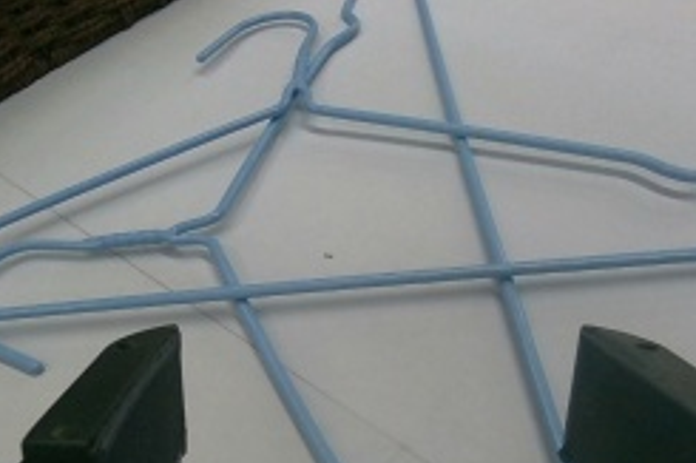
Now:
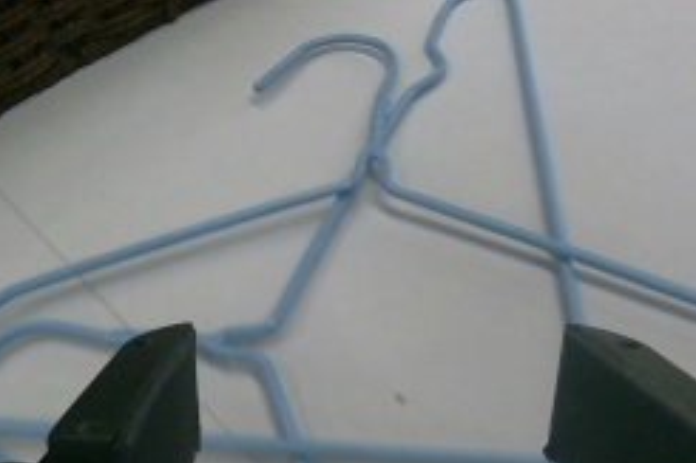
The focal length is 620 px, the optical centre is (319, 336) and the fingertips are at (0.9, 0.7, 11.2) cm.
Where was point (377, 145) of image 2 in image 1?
[301, 83]
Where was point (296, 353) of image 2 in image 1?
[240, 237]
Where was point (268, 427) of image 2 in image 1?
[213, 284]
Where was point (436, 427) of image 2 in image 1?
[359, 270]
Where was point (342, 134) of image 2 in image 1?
[273, 85]
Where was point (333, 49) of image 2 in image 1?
[265, 27]
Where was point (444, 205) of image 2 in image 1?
[359, 113]
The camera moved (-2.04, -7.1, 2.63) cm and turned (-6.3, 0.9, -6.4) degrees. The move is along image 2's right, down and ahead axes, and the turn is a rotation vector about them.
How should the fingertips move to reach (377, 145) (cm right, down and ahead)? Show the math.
Same point in image 1: (301, 83)
Lens distortion: small
Corrected for the turn = (301, 83) rotated by (6.3, -0.9, 6.4) degrees = (324, -2)
Parallax in y = -2 - 145 = -147 px
Pixels from centre = -2 - 336 = -338 px
Depth = (focal length × move down - pixels from centre × move ahead) / parallax = (620 × (-7.1) - (-338) × 2.63) / (-147) = (-4402 - (-888.94)) / (-147) = -3513.06 / (-147) = 23.9 cm
Right of the camera = (x - centre x) × depth / focal length = (377 - 319) × 23.9 / 620 = 2.2 cm
Down from the camera = (y - centre y) × depth / focal length = (145 - 336) × 23.9 / 620 = -7.4 cm
Offset = (right, down, depth) - fingertips = (2.2, -7.4, 23.9) - (0.9, 0.7, 11.2) = (1.3, -8.1, 12.7) cm
Would the fingertips close on that exact spot? no
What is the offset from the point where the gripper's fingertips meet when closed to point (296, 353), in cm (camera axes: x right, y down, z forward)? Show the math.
Same point in image 1: (240, 237)
Lens distortion: small
Corrected for the turn = (240, 237) rotated by (6.3, -0.9, 6.4) degrees = (244, 156)
Parallax in y = 156 - 353 = -197 px
Pixels from centre = 156 - 336 = -180 px
Depth = (focal length × move down - pixels from centre × move ahead) / parallax = (620 × (-7.1) - (-180) × 2.63) / (-197) = (-4402 - (-473.4)) / (-197) = -3928.6 / (-197) = 19.9 cm
Right of the camera = (x - centre x) × depth / focal length = (296 - 319) × 19.9 / 620 = -0.7 cm
Down from the camera = (y - centre y) × depth / focal length = (353 - 336) × 19.9 / 620 = 0.5 cm
Offset = (right, down, depth) - fingertips = (-0.7, 0.5, 19.9) - (0.9, 0.7, 11.2) = (-1.6, -0.2, 8.7) cm
Would the fingertips close on that exact spot? no
